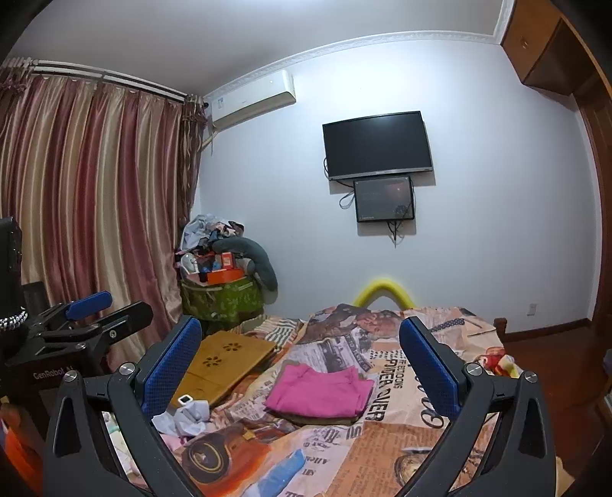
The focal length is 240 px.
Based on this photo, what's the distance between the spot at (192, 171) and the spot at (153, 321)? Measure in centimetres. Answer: 139.5 cm
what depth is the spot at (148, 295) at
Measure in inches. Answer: 59.2 in
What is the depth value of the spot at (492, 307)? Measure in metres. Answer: 1.254 m
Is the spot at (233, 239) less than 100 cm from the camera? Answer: no
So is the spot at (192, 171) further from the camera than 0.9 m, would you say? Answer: yes
